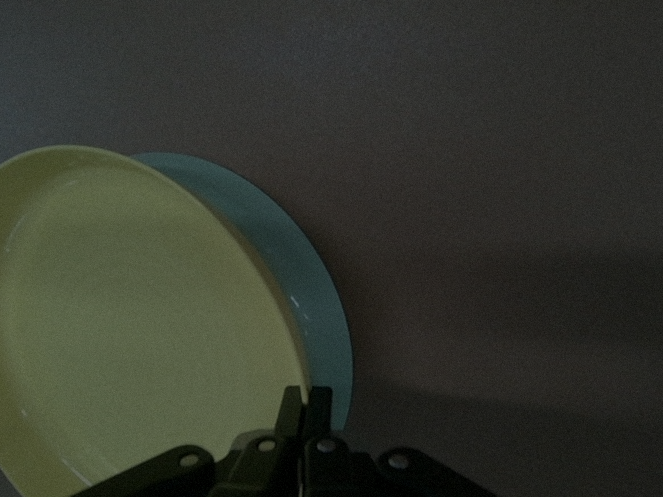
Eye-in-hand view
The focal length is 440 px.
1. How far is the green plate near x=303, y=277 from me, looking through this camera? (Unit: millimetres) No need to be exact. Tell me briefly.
181 mm or so.
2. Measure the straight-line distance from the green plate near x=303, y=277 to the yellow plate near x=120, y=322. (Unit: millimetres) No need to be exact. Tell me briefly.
They're about 86 mm apart.
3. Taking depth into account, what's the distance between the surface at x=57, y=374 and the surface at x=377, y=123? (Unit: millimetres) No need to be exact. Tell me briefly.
roughly 192 mm
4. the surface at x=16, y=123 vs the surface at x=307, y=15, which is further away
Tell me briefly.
The surface at x=16, y=123 is further away.
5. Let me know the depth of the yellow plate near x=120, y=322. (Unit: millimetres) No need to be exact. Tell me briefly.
The depth is 196 mm.
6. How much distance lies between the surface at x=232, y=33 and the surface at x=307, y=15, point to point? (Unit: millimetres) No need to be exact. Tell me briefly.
Close to 32 mm.
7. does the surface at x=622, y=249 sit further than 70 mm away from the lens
yes
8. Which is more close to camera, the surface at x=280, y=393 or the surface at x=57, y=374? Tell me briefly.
The surface at x=280, y=393, by the look of it.
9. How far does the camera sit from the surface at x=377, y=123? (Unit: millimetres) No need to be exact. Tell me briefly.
The camera is 163 mm from the surface at x=377, y=123.
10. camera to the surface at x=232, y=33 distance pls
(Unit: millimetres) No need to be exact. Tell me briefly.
It's about 176 mm away.
